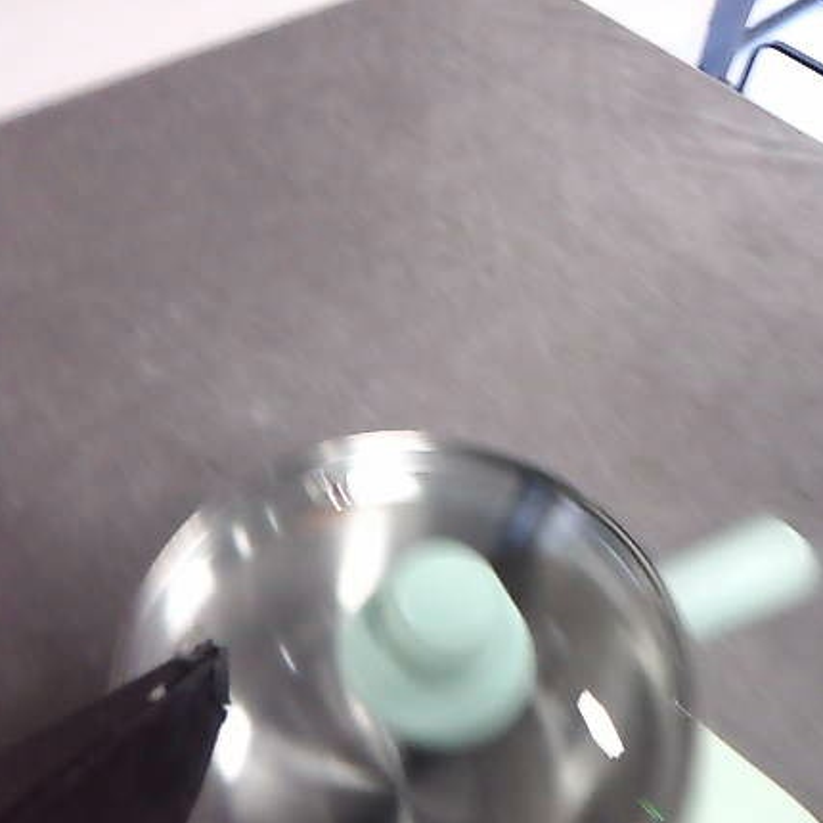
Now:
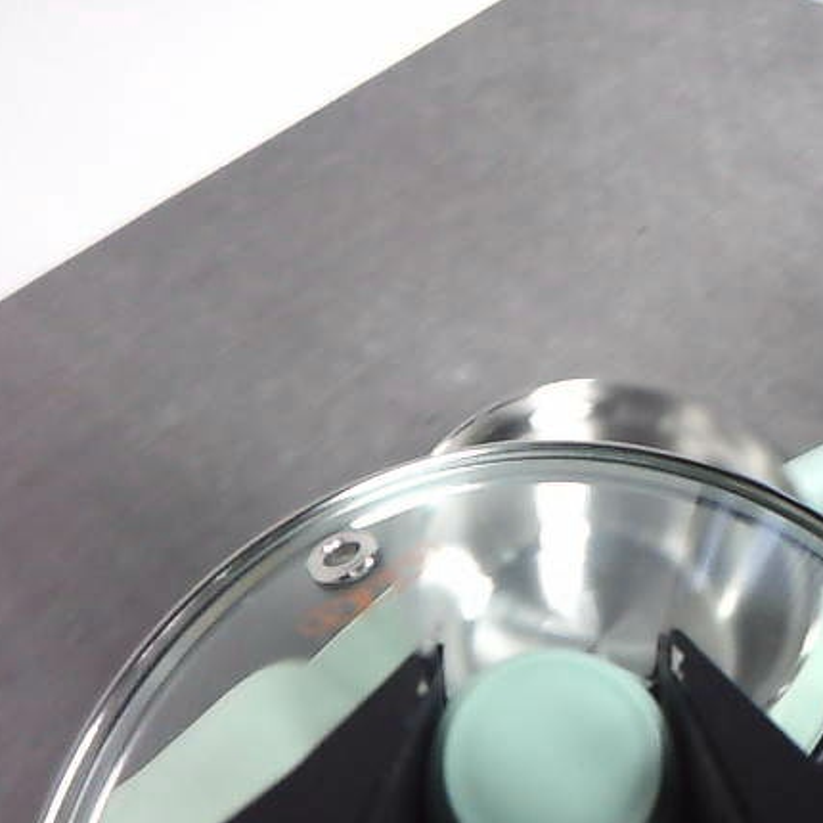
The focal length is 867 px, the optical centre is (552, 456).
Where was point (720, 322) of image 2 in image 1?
[566, 383]
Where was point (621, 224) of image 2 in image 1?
[466, 262]
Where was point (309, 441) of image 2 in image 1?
[48, 479]
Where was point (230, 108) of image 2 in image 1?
[4, 57]
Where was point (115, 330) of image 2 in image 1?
out of view
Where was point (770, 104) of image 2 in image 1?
[631, 158]
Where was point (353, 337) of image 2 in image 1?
[126, 353]
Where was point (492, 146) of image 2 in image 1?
[327, 153]
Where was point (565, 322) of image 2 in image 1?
[393, 364]
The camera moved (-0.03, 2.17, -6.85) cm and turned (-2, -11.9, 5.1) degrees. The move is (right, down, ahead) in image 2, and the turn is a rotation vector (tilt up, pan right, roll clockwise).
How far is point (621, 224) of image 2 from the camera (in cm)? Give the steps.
In image 1: (466, 262)
Lens distortion: small
With the camera's turn undone = (466, 262) rotated by (2, 11.9, -5.1) degrees = (628, 231)
Parallax in x = 628 − 621 = 7 px, too small to triangulate
Depth by eye ≈ 63.0 cm
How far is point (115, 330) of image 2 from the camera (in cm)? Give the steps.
In image 1: out of view, so can't triangulate
Depth by eye ≈ 56.7 cm
